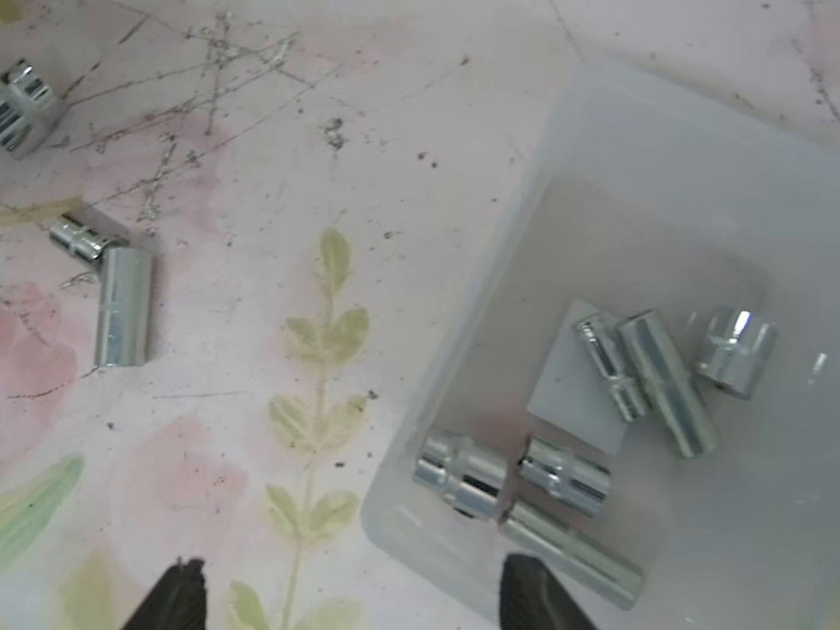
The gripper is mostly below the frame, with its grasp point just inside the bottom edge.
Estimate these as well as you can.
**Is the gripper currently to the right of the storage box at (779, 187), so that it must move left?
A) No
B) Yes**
A

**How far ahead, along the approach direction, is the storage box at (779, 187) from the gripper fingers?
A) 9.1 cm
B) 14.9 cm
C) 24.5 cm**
B

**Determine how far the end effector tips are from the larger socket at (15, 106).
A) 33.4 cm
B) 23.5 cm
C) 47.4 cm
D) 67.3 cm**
B

